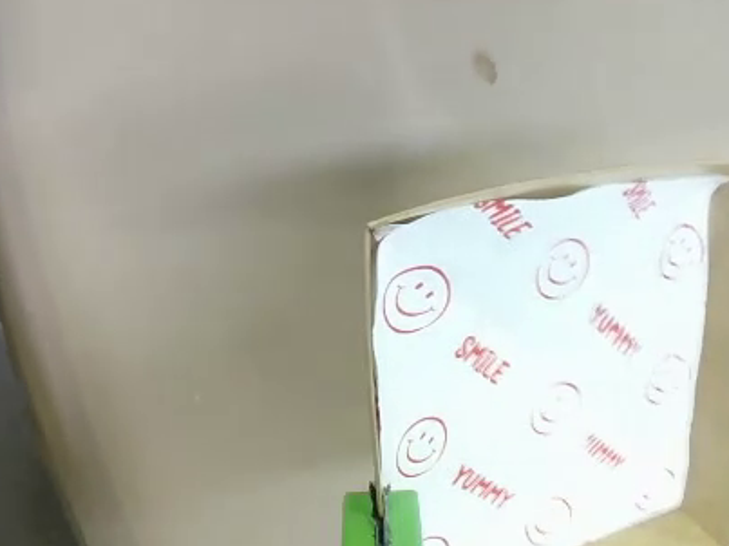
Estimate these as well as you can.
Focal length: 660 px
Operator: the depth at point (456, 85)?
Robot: 31.0 cm
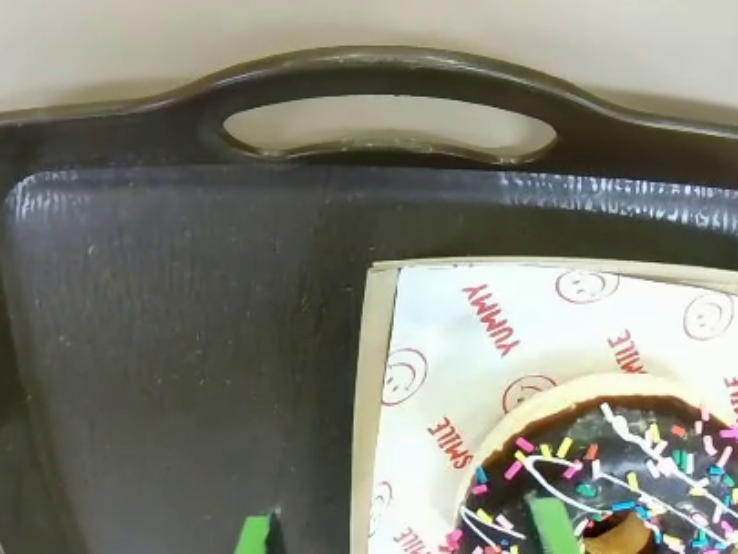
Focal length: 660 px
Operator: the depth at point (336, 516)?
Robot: 22.1 cm
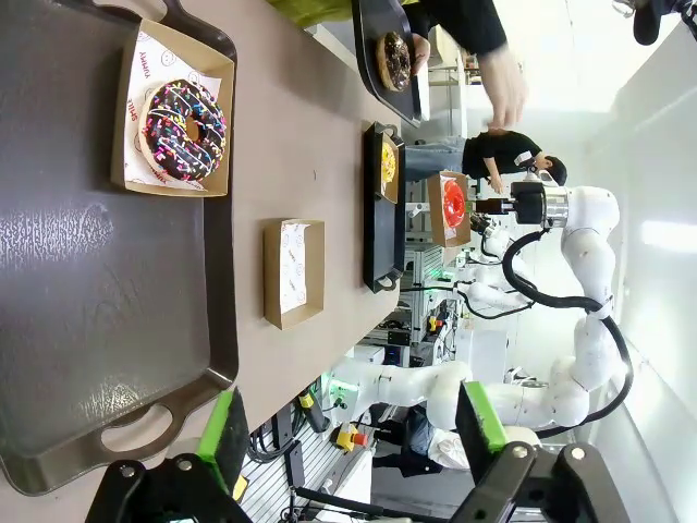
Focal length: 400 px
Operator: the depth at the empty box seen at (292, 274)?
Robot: 57.9 cm
